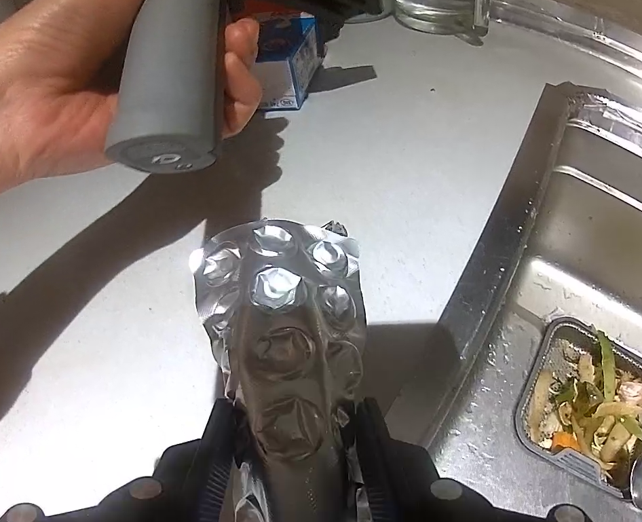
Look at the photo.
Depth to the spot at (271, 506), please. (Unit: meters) Estimated at 0.090 meters.
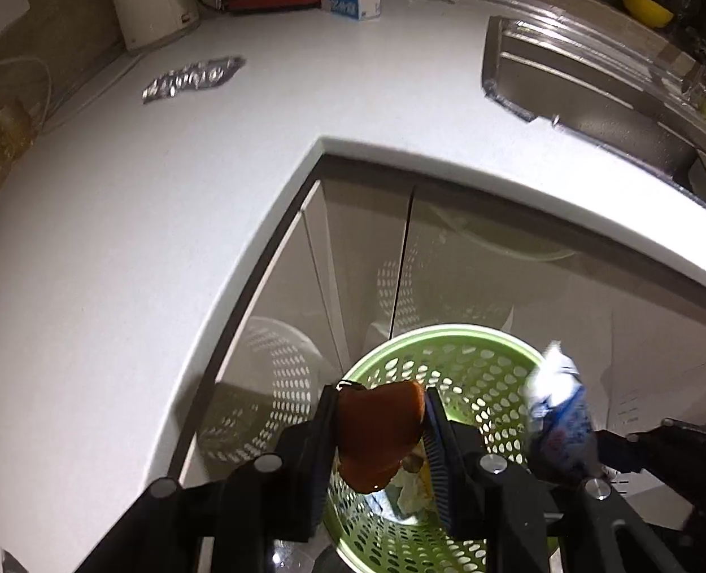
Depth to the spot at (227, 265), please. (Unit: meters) Estimated at 0.184 meters.
